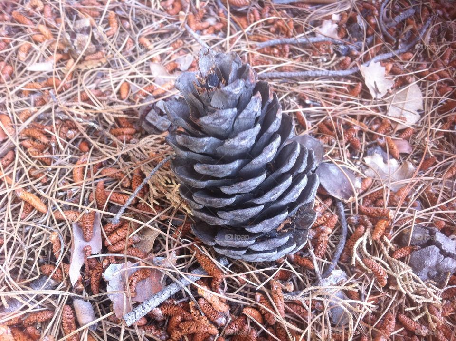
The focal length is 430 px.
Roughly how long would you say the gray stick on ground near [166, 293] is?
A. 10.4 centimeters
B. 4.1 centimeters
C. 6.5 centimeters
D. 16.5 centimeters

C

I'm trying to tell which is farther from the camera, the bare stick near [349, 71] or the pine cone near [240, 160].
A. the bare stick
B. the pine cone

A

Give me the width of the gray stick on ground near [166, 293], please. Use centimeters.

0.6 centimeters

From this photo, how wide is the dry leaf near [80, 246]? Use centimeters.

1.6 centimeters

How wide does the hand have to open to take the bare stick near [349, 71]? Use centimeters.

0.3 centimeters

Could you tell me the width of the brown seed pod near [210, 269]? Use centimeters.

0.7 centimeters

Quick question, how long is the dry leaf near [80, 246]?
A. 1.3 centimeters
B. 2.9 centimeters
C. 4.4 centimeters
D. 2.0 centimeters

C

